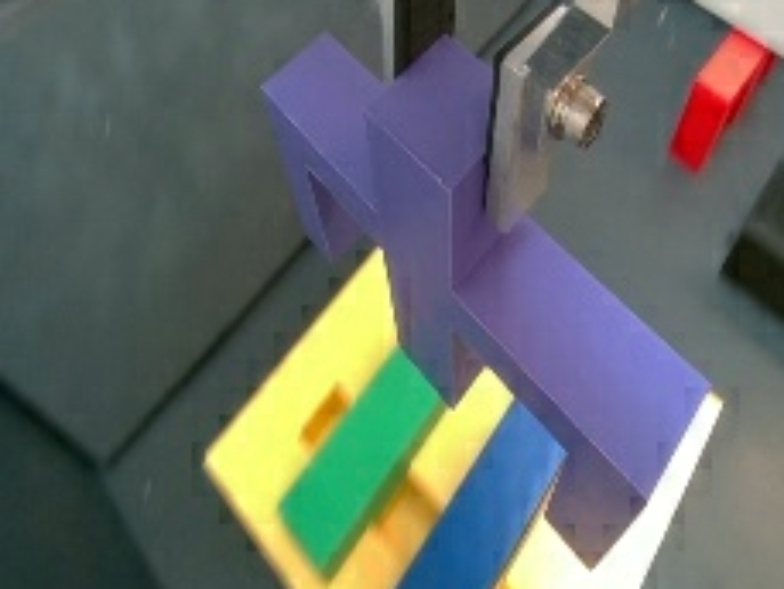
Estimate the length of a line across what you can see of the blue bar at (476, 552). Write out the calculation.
True size: about 3.6 cm
Opposite edges: (435, 530), (500, 566)
Apparent size = sqrt((500 - 435)^2 + (566 - 530)^2) = 74 px
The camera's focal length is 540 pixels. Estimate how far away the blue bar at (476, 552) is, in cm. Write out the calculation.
Distance from the camera = focal length * true size / apparent size = 540 * 3.6 / 74 = 26.3 cm
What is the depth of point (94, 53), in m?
0.362
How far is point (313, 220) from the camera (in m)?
0.235
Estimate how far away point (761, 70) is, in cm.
49.3
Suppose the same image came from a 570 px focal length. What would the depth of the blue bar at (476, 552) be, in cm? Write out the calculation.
Distance from the camera = focal length * true size / apparent size = 570 * 3.6 / 74 = 27.7 cm
